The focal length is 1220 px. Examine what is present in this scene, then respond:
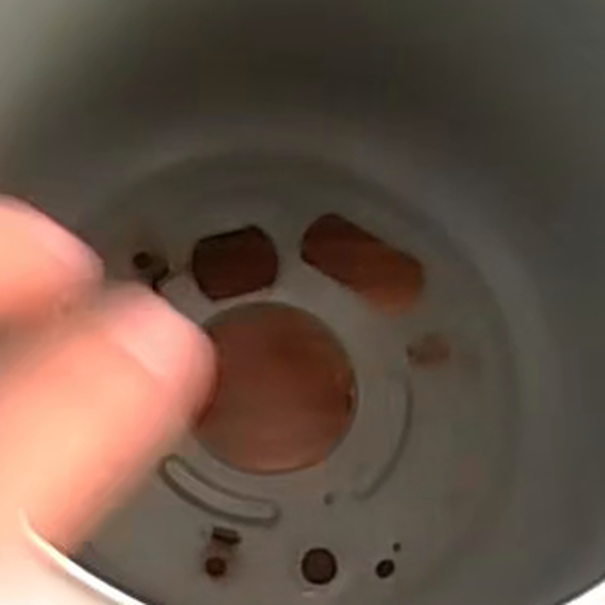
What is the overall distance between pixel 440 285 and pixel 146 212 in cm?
9.1

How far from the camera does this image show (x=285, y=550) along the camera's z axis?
332 millimetres

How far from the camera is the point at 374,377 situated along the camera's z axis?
0.355 metres

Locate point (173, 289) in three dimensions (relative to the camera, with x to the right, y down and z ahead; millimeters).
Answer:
(-38, -4, 357)

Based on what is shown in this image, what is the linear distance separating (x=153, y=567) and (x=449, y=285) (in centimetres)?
12.0

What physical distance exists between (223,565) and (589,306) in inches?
4.91

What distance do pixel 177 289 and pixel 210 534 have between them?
0.237 ft

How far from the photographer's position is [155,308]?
165 mm

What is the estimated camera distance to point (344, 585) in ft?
1.089

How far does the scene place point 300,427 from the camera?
0.372 metres

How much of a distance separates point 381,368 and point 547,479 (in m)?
0.055

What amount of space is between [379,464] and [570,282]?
0.075 m

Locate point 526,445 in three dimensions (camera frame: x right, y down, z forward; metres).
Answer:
(0.063, 0.040, 0.348)

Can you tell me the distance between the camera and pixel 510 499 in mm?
344

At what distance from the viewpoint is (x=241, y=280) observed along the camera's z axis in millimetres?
361

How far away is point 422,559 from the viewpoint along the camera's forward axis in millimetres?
336

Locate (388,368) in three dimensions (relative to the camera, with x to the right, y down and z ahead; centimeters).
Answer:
(2.5, 1.9, 35.6)

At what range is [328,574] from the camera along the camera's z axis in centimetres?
33.2
